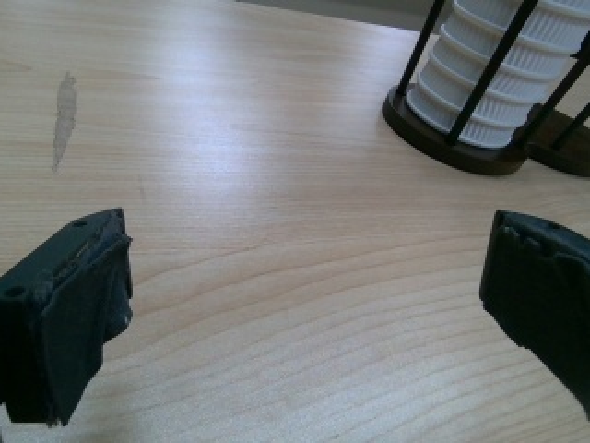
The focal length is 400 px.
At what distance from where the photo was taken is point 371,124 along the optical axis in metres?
0.285

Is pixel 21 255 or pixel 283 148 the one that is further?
pixel 283 148

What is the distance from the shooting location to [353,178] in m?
0.228

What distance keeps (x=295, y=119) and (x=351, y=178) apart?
0.062 metres

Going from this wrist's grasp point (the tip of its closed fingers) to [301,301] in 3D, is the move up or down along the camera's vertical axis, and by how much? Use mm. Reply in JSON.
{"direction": "down", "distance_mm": 23}

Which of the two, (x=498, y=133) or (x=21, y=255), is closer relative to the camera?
(x=21, y=255)

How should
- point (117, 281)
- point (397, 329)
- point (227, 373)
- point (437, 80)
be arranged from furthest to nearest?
point (437, 80), point (397, 329), point (227, 373), point (117, 281)

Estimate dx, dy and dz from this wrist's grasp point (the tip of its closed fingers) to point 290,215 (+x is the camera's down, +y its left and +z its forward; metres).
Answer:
(-0.011, 0.004, 0.075)

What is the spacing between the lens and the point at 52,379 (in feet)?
0.198

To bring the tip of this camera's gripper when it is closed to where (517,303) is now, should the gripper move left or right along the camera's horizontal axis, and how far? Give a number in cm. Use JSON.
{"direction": "right", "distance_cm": 4.5}

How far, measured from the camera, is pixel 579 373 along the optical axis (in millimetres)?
73

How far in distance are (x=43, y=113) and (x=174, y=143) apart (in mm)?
66

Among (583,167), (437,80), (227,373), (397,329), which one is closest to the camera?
(227,373)

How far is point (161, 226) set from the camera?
16.0 cm

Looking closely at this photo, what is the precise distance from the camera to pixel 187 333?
0.130 metres

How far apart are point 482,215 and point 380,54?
0.793 feet

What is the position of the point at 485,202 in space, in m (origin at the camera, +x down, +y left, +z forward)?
(-0.012, -0.115, 0.250)

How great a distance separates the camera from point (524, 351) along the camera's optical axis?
168 millimetres

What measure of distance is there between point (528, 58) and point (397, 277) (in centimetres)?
16.0

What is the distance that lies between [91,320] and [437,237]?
177 mm

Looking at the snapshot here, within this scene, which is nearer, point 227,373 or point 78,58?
point 227,373

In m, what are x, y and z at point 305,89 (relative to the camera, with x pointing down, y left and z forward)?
(-0.098, -0.007, 0.299)

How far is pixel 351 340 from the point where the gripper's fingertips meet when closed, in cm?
5.2

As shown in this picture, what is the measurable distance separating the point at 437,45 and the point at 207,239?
0.691 ft

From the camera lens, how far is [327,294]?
160mm

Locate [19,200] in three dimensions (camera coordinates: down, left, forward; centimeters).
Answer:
(-0.8, 10.8, 14.9)

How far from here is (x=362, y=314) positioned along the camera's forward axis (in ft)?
0.515
